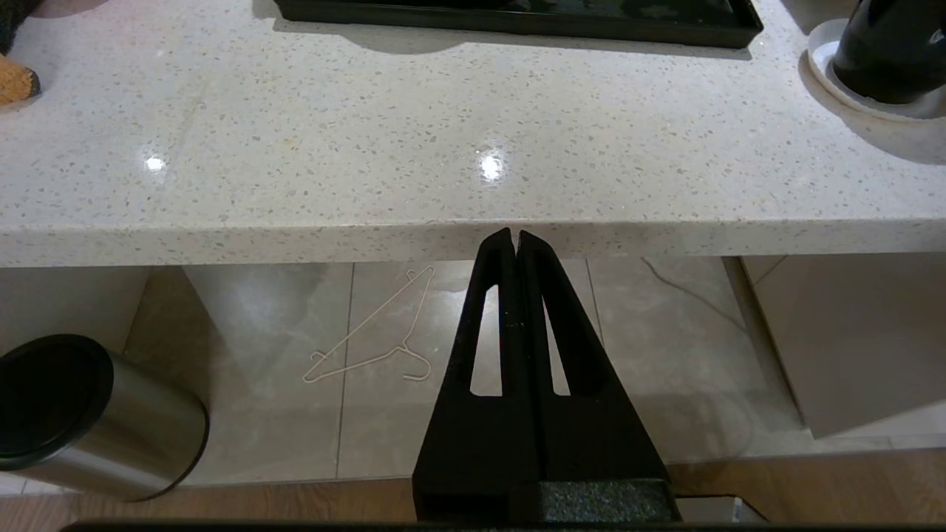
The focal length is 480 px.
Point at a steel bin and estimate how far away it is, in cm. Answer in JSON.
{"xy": [95, 418], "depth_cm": 77.9}
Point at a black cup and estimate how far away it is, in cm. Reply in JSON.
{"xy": [890, 48], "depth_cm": 31.5}
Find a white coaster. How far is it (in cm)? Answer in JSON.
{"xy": [827, 80], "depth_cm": 33.7}
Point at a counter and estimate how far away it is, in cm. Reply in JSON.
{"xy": [444, 177], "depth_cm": 29.7}
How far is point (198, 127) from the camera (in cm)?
30.6
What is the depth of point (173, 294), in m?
1.216
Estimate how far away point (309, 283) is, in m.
1.238
